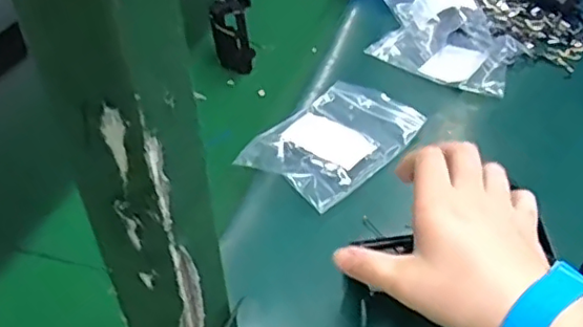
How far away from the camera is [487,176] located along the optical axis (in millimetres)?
395

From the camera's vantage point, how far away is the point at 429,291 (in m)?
0.343

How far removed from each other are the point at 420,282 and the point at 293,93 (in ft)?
0.997

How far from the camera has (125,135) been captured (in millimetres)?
239

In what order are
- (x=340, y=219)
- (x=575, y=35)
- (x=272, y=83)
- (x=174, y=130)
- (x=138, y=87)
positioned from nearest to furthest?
(x=138, y=87), (x=174, y=130), (x=340, y=219), (x=272, y=83), (x=575, y=35)

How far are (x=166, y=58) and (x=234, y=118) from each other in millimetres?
358

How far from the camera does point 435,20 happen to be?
0.693 m

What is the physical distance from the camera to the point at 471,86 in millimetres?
605

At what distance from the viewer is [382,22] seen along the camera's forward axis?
0.702m

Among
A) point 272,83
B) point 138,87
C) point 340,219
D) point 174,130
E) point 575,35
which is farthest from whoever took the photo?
point 575,35

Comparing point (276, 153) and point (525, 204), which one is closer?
point (525, 204)

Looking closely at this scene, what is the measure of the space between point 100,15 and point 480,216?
0.246 metres

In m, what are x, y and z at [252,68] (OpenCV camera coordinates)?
(-0.040, -0.098, 0.650)

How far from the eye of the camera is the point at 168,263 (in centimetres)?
28.5

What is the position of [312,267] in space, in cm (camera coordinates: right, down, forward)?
(1.5, 7.2, 43.4)

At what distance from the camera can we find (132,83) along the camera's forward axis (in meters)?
0.222

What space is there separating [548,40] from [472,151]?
1.206 ft

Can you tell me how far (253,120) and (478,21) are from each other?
26.3 cm

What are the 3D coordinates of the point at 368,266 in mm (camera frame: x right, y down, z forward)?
(45, 61, 371)

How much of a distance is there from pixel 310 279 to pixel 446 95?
0.268 m

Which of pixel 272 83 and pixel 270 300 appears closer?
pixel 270 300

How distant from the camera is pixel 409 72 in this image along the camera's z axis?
0.633 m

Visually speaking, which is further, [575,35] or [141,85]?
[575,35]
